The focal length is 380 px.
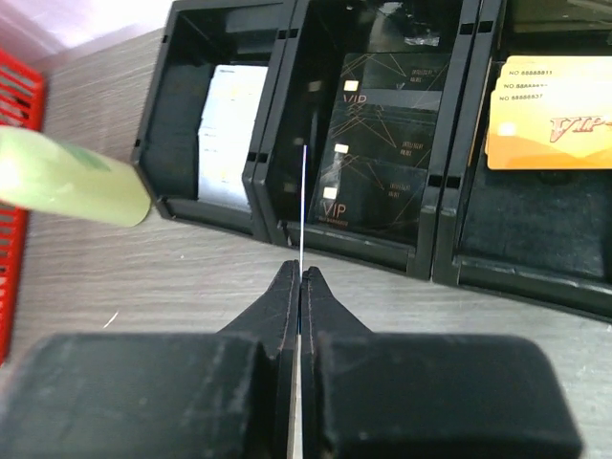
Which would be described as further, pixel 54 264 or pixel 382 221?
pixel 54 264

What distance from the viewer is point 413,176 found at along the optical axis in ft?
0.902

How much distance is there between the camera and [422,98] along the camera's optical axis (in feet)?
0.921

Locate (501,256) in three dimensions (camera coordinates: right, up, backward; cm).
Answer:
(13.3, -1.9, -25.4)

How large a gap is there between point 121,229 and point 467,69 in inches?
14.19

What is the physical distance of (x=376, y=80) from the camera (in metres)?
0.296

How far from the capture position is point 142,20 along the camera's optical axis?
46.1 cm

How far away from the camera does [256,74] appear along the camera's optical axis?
1.082 feet

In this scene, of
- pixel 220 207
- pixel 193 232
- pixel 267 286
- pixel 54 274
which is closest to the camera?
pixel 220 207

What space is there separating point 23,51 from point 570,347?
0.710 meters

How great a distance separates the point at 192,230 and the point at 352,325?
30.2 centimetres

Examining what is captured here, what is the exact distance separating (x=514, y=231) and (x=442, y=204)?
89 millimetres

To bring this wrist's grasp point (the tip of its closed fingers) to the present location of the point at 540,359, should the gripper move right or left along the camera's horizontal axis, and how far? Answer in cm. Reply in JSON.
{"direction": "right", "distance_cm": 2.4}

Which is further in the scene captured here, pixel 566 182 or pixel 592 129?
pixel 566 182

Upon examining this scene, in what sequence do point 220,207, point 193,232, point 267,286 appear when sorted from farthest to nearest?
point 193,232 → point 267,286 → point 220,207

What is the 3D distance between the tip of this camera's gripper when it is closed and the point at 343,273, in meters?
0.153

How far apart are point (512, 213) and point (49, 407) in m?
0.278

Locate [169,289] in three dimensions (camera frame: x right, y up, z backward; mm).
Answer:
(-134, -59, -365)

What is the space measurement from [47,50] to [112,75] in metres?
0.164

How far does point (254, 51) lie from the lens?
13.04 inches

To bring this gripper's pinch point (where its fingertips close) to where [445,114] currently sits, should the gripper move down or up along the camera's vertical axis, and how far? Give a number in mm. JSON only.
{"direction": "up", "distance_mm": 81}

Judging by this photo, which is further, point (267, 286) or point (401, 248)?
point (267, 286)

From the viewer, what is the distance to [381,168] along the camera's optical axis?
285 mm

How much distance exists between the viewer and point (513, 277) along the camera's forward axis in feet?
0.703

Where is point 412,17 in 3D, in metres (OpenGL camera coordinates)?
(0.070, 0.140, -0.246)

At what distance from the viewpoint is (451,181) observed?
0.199 meters

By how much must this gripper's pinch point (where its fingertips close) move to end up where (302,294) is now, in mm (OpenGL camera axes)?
(1, -1, 38)
